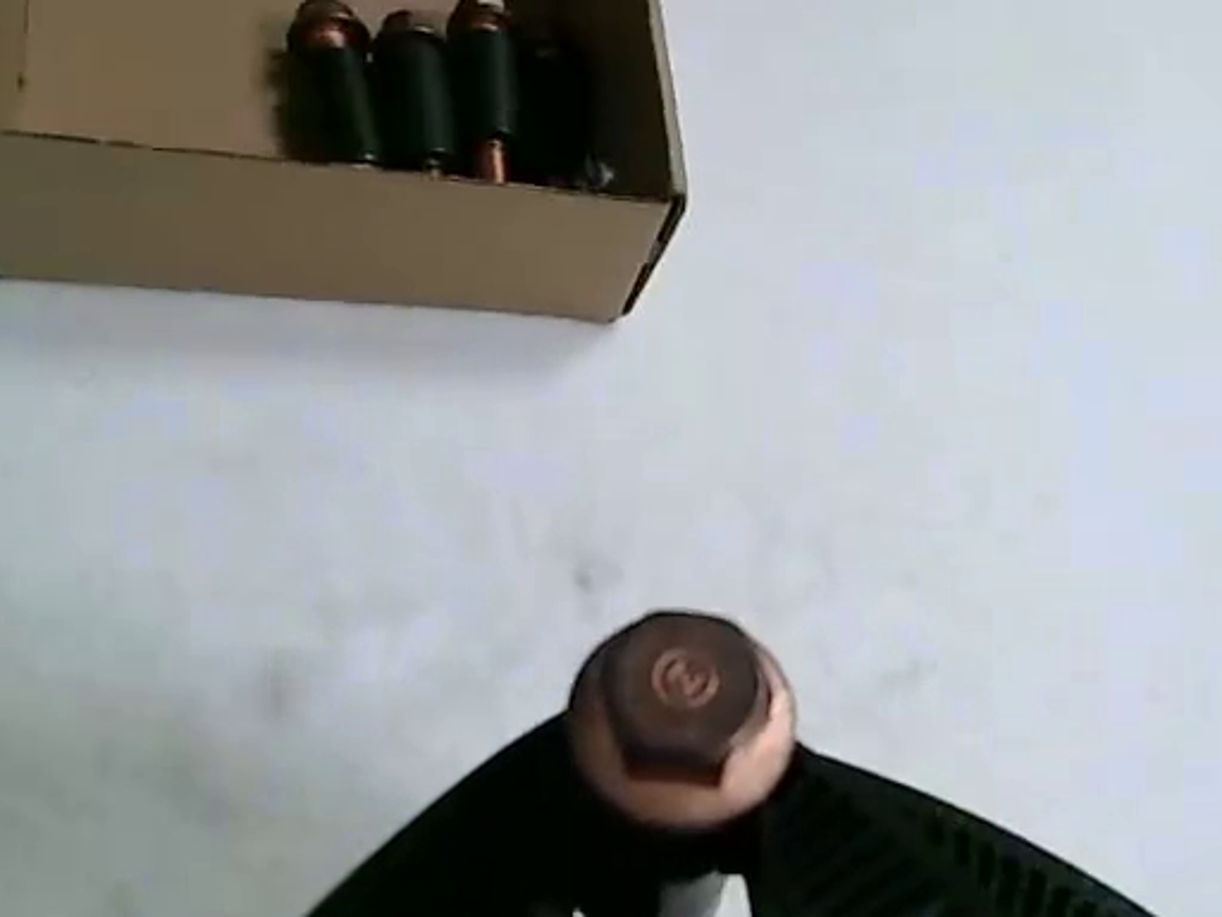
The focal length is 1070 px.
Operator: To push the cardboard box at (122, 161) off the farther of the photo's left and right edges, which side of it do I poke, left or right?
Robot: left
Operator: After a quarter turn to the right, which edge would the cardboard box at (122, 161) be closer to, the top or bottom?
Robot: top
